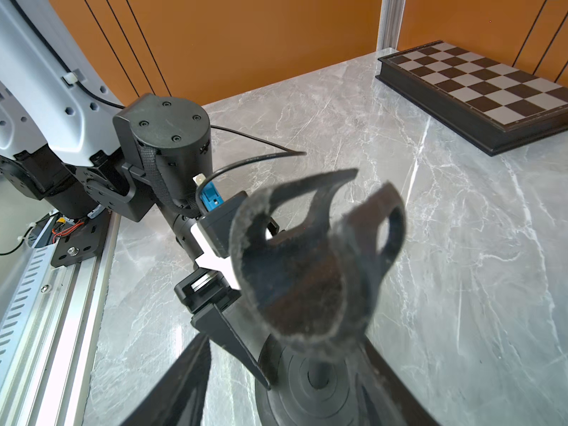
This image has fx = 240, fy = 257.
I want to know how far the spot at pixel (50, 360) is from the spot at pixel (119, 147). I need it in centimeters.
23.6 centimeters.
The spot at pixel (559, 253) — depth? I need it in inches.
10.2 inches.
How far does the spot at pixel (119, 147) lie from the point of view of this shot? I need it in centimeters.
21.9 centimeters.
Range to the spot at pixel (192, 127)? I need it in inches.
7.1 inches.
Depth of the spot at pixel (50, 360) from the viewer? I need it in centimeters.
26.0 centimeters.
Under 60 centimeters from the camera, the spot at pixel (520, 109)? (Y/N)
Y.
